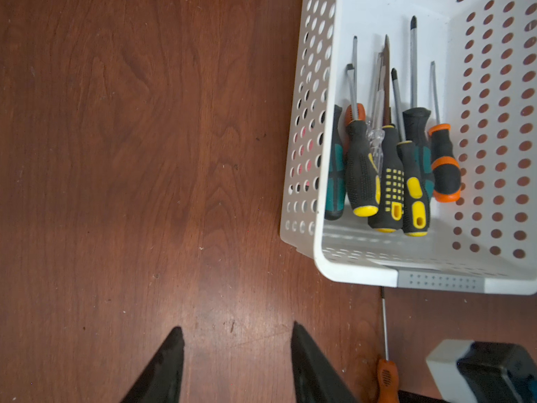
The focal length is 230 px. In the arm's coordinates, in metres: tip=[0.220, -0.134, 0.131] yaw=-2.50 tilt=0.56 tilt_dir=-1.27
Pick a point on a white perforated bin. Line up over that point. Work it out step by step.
White perforated bin: pixel (487, 32)
Spot straight below the gripper: (209, 269)
Error right in the image ≈ 0.283 m
Error up in the image ≈ 0.225 m
Image right, in the arm's axes = (cos(yaw), sin(yaw)) = (cos(-2.50), sin(-2.50)) = (-0.801, -0.598)
Image up, in the arm's axes = (-sin(yaw), cos(yaw)) = (0.598, -0.801)
Move = error right * image right + error up * image up = 0.283 * (-0.801, -0.598) + 0.225 * (0.598, -0.801) = (-0.092, -0.349) m
New position = tip + move = (0.220, -0.134) + (-0.092, -0.349) = (0.128, -0.483) m
Distance to move = sqrt((-0.092)^2 + (-0.349)^2) = 0.361 m
Already lined up (within 0.02 m)? 0.361 >= 0.02, so no
